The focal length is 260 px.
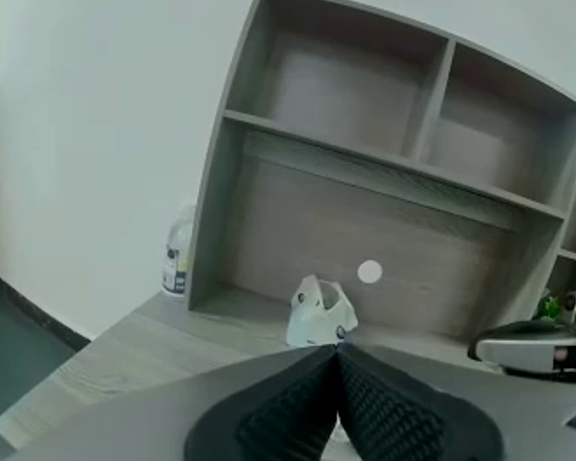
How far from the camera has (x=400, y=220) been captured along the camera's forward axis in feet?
1.643

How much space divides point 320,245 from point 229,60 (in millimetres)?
438

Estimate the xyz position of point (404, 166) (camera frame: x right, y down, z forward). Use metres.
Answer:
(0.178, -0.099, 0.371)

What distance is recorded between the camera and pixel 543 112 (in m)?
0.357

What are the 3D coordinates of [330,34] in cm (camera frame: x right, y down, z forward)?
(6.6, -37.1, 41.6)

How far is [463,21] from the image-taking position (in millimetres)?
382

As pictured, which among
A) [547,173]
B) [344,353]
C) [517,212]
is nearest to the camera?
[344,353]

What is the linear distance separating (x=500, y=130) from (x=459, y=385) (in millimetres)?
589

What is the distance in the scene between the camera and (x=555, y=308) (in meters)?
0.400

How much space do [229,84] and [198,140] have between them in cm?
21.0

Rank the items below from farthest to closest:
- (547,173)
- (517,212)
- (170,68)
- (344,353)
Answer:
1. (170,68)
2. (517,212)
3. (547,173)
4. (344,353)

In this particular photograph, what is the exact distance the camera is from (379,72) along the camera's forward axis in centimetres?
44.2

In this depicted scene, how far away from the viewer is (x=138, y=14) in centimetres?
51.2

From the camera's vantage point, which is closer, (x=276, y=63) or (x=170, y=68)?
(x=276, y=63)

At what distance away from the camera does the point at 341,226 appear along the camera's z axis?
526mm

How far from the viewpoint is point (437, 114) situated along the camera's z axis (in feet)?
1.074

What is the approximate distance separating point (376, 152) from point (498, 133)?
32.6cm

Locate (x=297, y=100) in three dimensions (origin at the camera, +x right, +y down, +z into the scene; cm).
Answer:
(1.2, -25.7, 48.7)

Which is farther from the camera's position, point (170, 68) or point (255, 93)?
point (170, 68)

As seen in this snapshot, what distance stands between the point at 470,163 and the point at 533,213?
0.181m

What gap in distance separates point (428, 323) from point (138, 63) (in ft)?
3.025

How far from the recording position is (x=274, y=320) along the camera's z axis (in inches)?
19.97

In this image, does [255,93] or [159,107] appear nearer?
[255,93]
